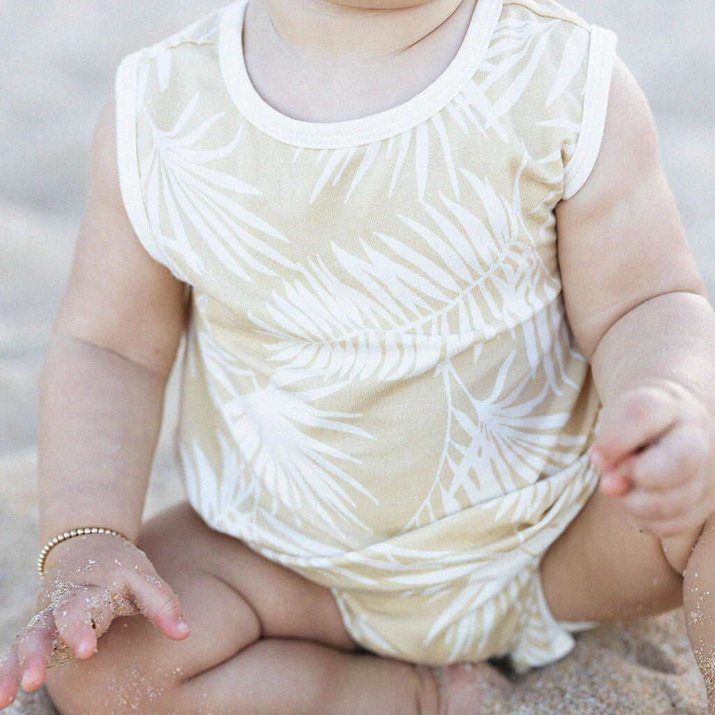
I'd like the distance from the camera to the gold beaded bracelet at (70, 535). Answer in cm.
61.8 cm
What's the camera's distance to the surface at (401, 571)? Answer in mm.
637 mm
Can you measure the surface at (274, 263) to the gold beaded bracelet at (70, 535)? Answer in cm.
14.6 cm
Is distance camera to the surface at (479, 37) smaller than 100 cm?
yep
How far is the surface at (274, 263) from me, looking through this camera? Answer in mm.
611 mm
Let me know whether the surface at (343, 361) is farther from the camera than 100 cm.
nope
